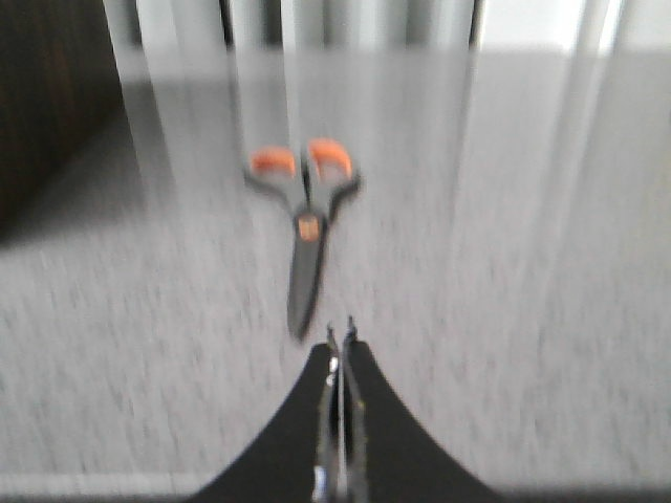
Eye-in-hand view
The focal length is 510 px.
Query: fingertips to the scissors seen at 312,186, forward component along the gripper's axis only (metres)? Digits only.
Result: 0.220
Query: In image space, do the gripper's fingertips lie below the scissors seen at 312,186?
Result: yes
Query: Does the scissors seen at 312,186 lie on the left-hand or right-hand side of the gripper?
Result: left
